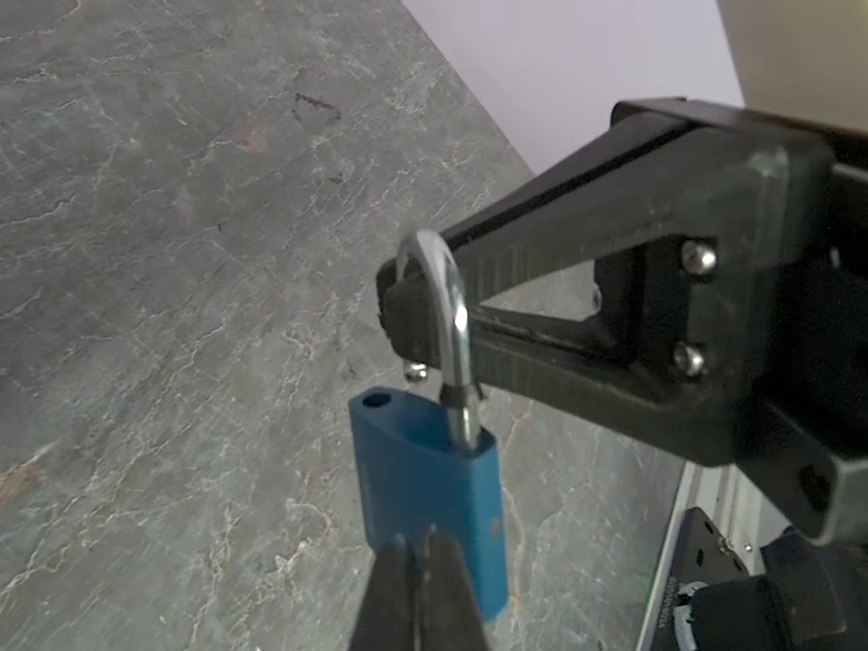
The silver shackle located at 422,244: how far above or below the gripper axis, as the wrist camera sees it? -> To line the gripper up with the silver shackle located at 422,244 in its own frame, it must move 3.5 cm up.
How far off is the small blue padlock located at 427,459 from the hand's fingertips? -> From the end effector fingertips to the small blue padlock located at 427,459 it is 2.6 cm.
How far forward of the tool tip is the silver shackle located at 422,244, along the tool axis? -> The approach-axis offset between the TCP and the silver shackle located at 422,244 is 4.2 cm.
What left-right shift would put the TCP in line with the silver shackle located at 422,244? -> The off-center distance of the silver shackle located at 422,244 from the gripper centerline is 0.5 cm right.
